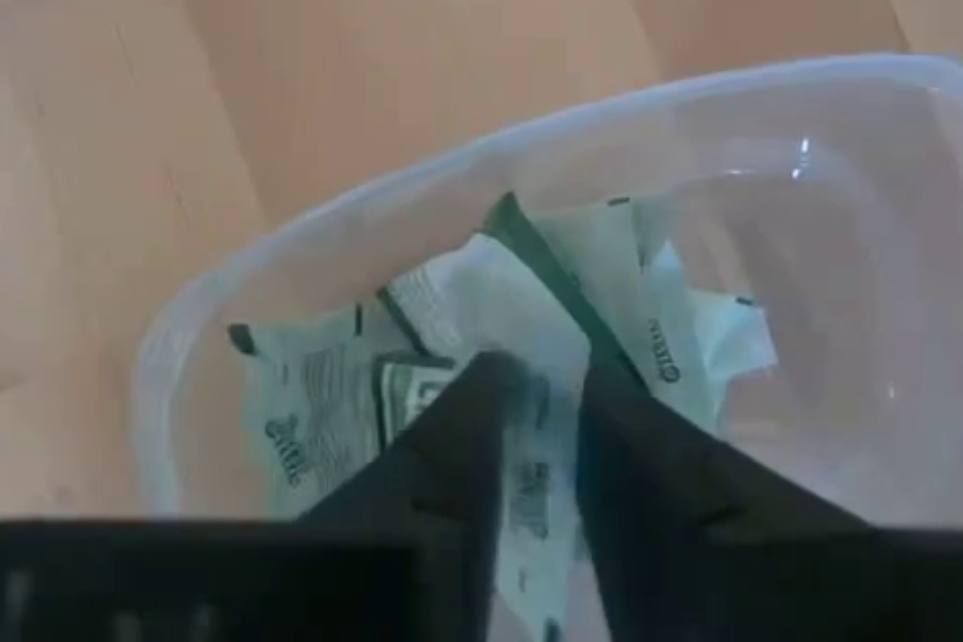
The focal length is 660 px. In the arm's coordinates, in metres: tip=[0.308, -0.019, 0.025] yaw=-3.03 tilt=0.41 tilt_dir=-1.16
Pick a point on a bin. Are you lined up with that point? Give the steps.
Bin: at (959, 135)
Where the gripper would land: (538, 365)
Gap right in the image ≈ 0.086 m
Gap up in the image ≈ 0.049 m
Image right, in the arm's axes = (cos(yaw), sin(yaw)) = (cos(-3.03), sin(-3.03)) = (-0.994, -0.111)
Image up, in the arm's axes = (-sin(yaw), cos(yaw)) = (0.111, -0.994)
Move = gap right × image right + gap up × image up = 0.086 × (-0.994, -0.111) + 0.049 × (0.111, -0.994) = (-0.080, -0.058) m
Goal = tip + move = (0.308, -0.019) + (-0.080, -0.058) = (0.228, -0.077) m
Length of the move = √((-0.080)² + (-0.058)²) = 0.099 m
Lined up (within 0.02 m)? 0.099 ≥ 0.02, so no
